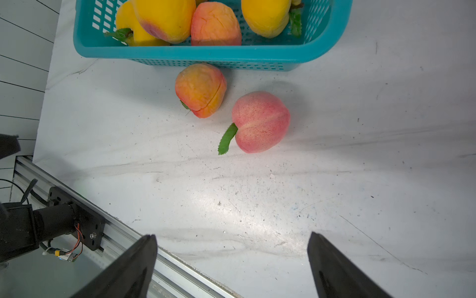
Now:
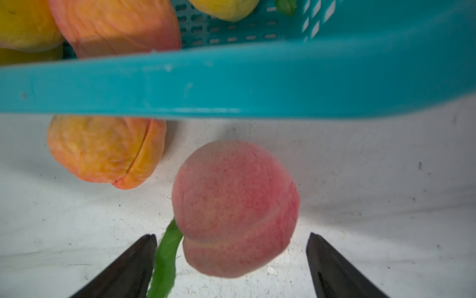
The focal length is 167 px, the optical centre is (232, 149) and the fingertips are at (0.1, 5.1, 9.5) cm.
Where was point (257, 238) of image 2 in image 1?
[270, 122]
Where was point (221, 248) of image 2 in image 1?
[254, 125]
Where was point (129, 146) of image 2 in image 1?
[211, 91]
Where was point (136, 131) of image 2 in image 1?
[215, 85]
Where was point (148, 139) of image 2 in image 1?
[219, 91]
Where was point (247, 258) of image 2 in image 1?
[265, 130]
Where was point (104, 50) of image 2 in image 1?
[211, 45]
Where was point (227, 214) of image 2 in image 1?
[257, 110]
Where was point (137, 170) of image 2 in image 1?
[211, 105]
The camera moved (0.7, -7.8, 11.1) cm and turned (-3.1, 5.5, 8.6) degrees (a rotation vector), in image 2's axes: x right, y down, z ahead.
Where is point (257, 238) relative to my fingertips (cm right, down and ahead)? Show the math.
Match in image 1: (270, 122)
Lens distortion: small, but non-square pixels can throw off triangulation
Estimated depth ~ 7.8 cm
Right of the camera ~ 1.2 cm
Down from the camera ~ 3.9 cm
From the fingertips = (right, down, depth) - fingertips = (1.2, 3.9, 7.8) - (0.1, 5.1, 9.5) = (1.1, -1.2, -1.7) cm
Between the fingers? no
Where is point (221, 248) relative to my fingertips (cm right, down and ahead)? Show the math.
Match in image 1: (254, 125)
Lens distortion: small, but non-square pixels can throw off triangulation
Estimated depth ~ 7.7 cm
Right of the camera ~ -0.5 cm
Down from the camera ~ 4.3 cm
From the fingertips = (right, down, depth) - fingertips = (-0.5, 4.3, 7.7) - (0.1, 5.1, 9.5) = (-0.6, -0.8, -1.8) cm
Between the fingers? maybe
